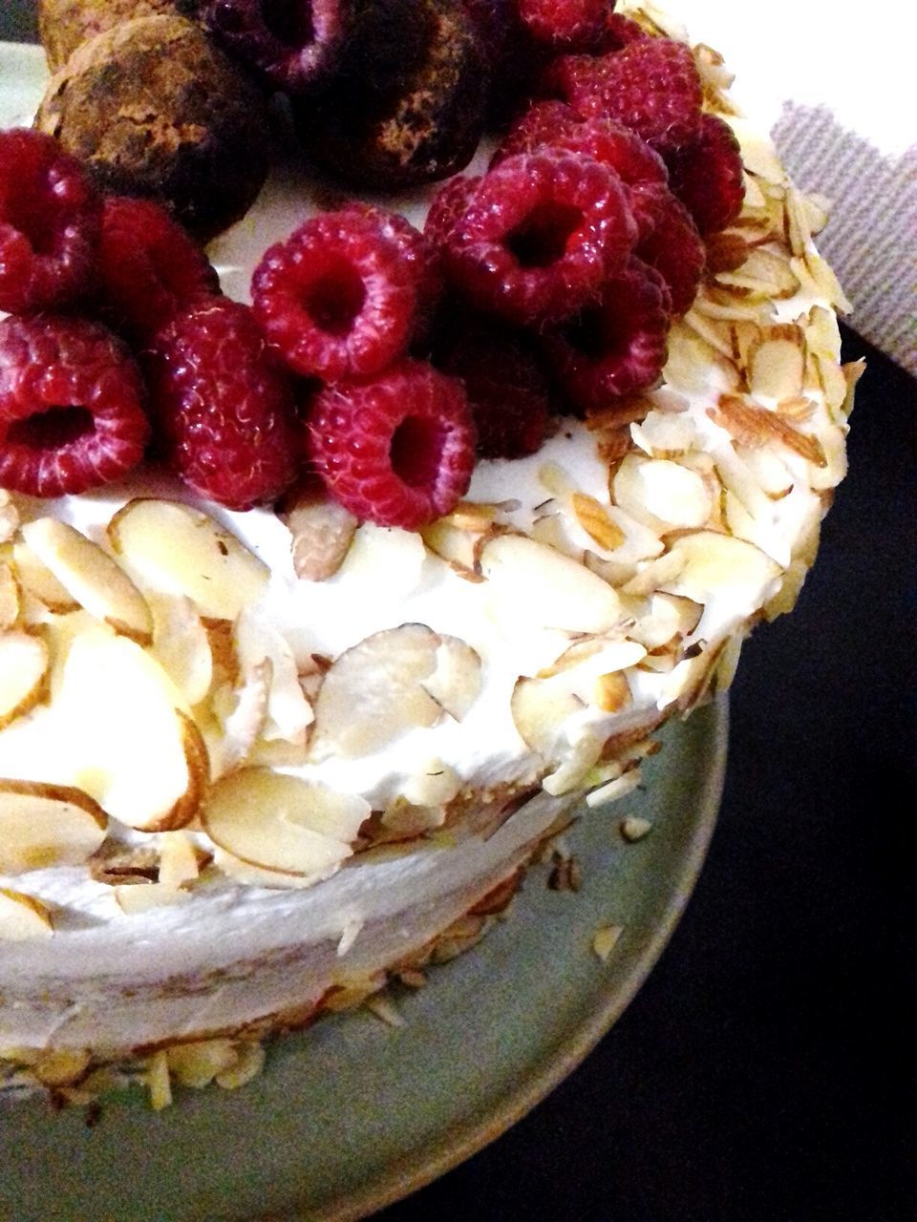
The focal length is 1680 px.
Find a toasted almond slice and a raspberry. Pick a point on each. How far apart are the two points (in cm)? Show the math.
Toasted almond slice: pixel (131, 733), depth ≈ 16.9 cm
Raspberry: pixel (223, 405), depth ≈ 17.5 cm
Gap in the image plane ≈ 3.5 cm
Depth gap = 17.5 - 16.9 = 0.6 cm
Total distance = sqrt(gap in the image plane^2 + depth gap^2) = sqrt(3.5^2 + 0.6^2) = 3.6 cm
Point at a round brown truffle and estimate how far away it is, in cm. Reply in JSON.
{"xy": [162, 121], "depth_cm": 18.7}
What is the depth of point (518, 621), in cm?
18.6
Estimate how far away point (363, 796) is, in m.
0.177
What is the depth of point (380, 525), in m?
0.183
